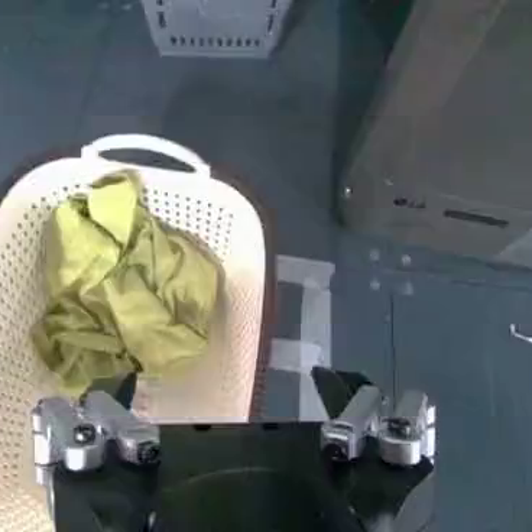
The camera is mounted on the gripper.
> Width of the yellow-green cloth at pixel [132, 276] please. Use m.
Best guess: 0.219 meters.
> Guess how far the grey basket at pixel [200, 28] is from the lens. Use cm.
The depth is 75.9 centimeters.
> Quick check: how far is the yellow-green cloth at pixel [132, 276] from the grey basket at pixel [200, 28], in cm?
They're about 46.3 centimeters apart.
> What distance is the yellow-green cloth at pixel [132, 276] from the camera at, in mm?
Depth: 529 millimeters.
